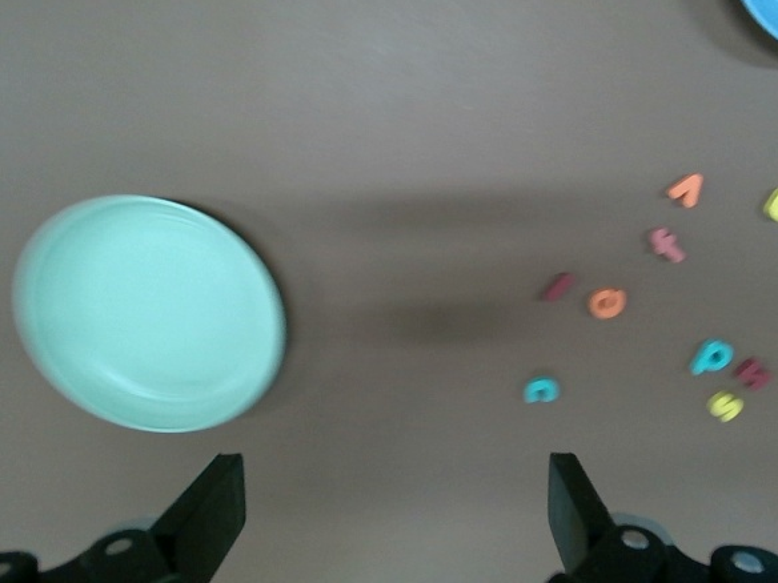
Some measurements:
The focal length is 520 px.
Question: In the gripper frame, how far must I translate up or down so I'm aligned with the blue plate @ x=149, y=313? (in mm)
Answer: 4 mm up.

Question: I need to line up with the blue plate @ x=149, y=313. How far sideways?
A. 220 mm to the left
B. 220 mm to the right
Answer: A

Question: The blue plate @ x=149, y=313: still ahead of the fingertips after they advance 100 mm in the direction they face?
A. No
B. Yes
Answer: B

